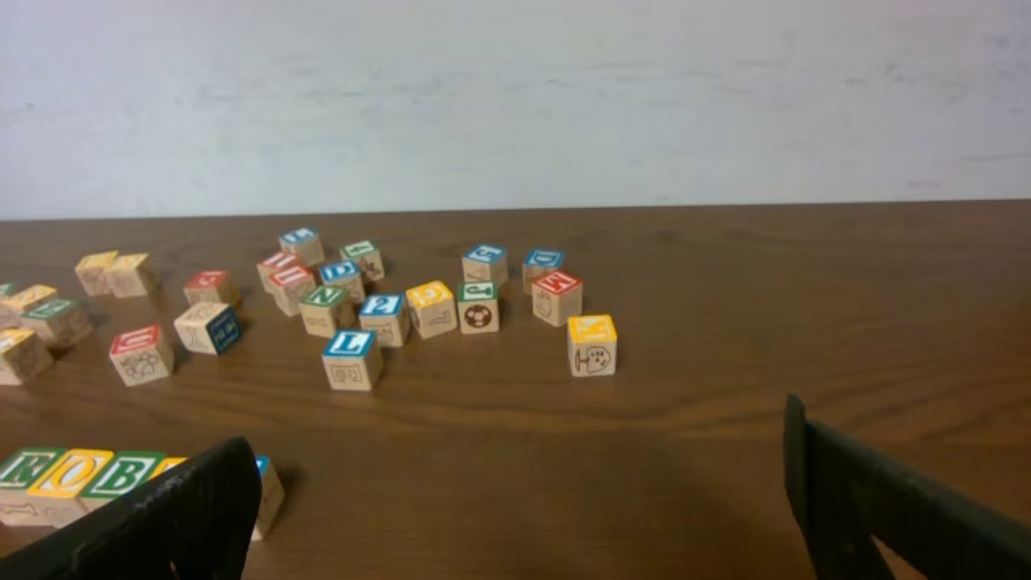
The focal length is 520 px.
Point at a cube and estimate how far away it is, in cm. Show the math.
Pixel: (351, 360)
Edges: (352, 331), (352, 389)
Apparent size = 389 − 331 = 58 px
Actual size ≈ 4.0 cm
Distance = focal length × actual size / apparent size = 520 × 4.0 / 58 = 35.9 cm
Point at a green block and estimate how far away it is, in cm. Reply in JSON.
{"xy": [29, 461], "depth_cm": 28.5}
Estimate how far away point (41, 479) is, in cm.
27.2
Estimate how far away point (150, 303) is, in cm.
48.5
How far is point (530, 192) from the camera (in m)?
0.615
